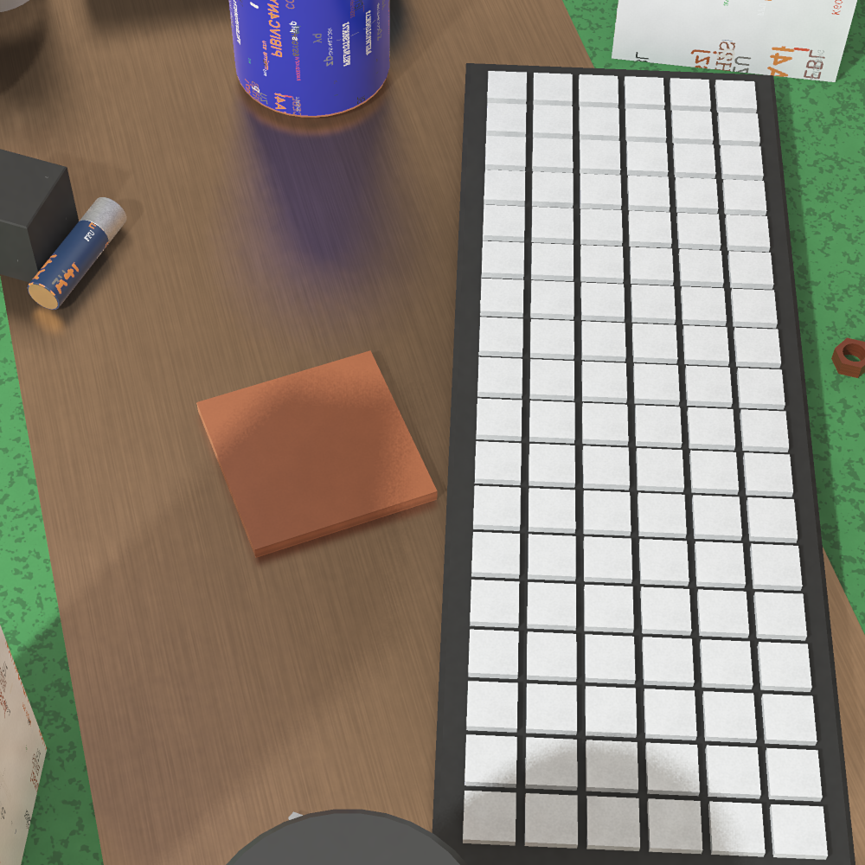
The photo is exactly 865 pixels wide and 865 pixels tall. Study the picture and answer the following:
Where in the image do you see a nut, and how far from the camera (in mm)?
(847, 364), 656 mm

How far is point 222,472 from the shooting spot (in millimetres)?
630

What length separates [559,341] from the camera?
64.7cm

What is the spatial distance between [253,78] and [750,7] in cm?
20.9

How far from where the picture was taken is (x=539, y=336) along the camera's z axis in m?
0.648

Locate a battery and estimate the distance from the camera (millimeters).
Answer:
(77, 253), 674 millimeters

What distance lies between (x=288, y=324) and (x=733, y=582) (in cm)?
20.0

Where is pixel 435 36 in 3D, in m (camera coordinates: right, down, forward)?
(0.001, -0.174, 0.768)

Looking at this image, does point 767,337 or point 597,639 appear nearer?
point 597,639

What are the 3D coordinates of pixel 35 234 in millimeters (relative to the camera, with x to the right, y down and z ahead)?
(-150, -75, 662)

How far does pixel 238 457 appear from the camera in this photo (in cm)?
62.9

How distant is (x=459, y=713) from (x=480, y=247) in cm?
19.9

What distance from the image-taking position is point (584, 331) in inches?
25.59

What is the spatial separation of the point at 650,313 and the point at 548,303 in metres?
0.038

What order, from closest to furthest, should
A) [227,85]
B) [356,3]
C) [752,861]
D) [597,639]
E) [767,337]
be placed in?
[752,861] < [597,639] < [767,337] < [356,3] < [227,85]

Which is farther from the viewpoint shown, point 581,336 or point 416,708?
point 581,336

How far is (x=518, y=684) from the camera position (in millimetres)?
568

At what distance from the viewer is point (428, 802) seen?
0.558m

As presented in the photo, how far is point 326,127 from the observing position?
2.408 ft
